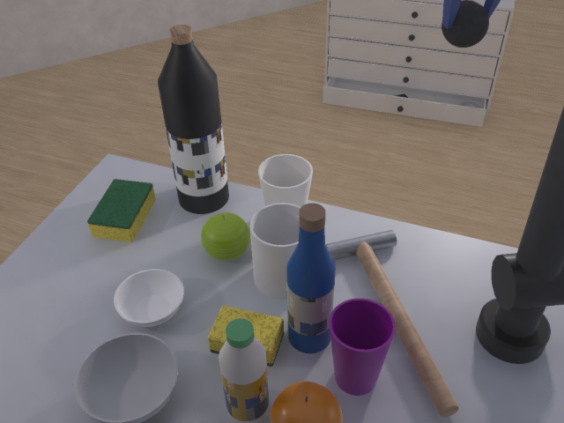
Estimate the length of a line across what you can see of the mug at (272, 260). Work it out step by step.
True size ≈ 13.6 cm
Opposite edges: (271, 297), (275, 203)
Size in pixels = √((275 - 271)² + (297 - 203)²) = 94 px
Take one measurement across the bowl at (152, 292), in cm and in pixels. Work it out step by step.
True size ≈ 9.3 cm
Opposite edges: (125, 320), (173, 273)
Size in pixels = √((173 - 125)² + (320 - 273)²) = 67 px
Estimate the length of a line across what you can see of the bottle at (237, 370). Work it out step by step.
True size ≈ 5.1 cm
Opposite edges: (220, 372), (266, 369)
Size in pixels = √((266 - 220)² + (372 - 369)²) = 46 px
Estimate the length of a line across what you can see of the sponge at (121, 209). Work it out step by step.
True size ≈ 7.9 cm
Opposite edges: (101, 198), (143, 221)
Size in pixels = √((143 - 101)² + (221 - 198)²) = 48 px
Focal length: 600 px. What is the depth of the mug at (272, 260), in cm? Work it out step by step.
Depth = focal length × true size / size in pixels = 600 × 13.6 / 94 = 86.8 cm
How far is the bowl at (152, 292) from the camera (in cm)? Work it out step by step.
Depth = focal length × true size / size in pixels = 600 × 9.3 / 67 = 83.3 cm
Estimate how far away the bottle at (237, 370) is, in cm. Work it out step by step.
Depth = focal length × true size / size in pixels = 600 × 5.1 / 46 = 66.5 cm
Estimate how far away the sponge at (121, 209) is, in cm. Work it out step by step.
Depth = focal length × true size / size in pixels = 600 × 7.9 / 48 = 98.8 cm
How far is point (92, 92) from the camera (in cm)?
304.9
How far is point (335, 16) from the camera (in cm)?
270.0
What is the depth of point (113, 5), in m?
3.218
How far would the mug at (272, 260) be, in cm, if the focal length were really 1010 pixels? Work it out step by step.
Depth = focal length × true size / size in pixels = 1010 × 13.6 / 94 = 146.1 cm
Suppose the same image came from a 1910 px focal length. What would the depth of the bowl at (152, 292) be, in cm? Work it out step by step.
Depth = focal length × true size / size in pixels = 1910 × 9.3 / 67 = 265.1 cm
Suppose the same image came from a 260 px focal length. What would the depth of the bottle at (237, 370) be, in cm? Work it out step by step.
Depth = focal length × true size / size in pixels = 260 × 5.1 / 46 = 28.8 cm
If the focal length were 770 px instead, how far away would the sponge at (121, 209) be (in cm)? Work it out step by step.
Depth = focal length × true size / size in pixels = 770 × 7.9 / 48 = 126.7 cm
